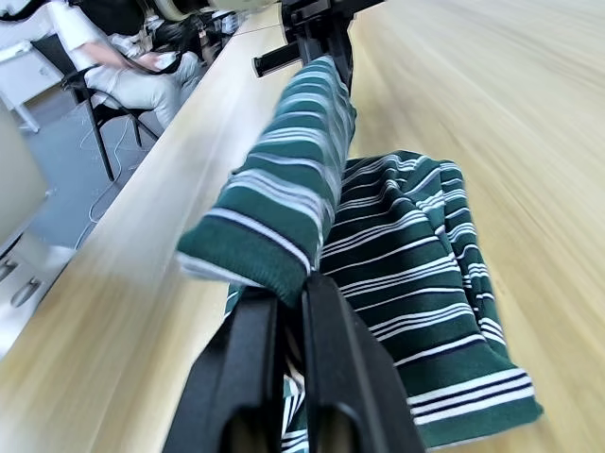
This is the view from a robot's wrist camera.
Input: Find the distance between the point at (302, 232) and the camera.
Output: 8.9 centimeters
Input: Camera-to-point at (480, 237) range?
Output: 18.8 centimeters
Input: When you look at this photo, can you tell me which of the two, the point at (332, 255) or the point at (208, 268), is positioned farther away from the camera that took it?
Output: the point at (332, 255)
Input: How much extra distance from the camera does the point at (520, 218) have compared with the point at (350, 334)?
Output: 12.6 centimeters
Input: The point at (478, 154) closer than 40 centimeters to the lens? True or false?
Output: true
Input: How far does the point at (480, 237) sit from the point at (478, 154)?
Output: 9.5 centimeters
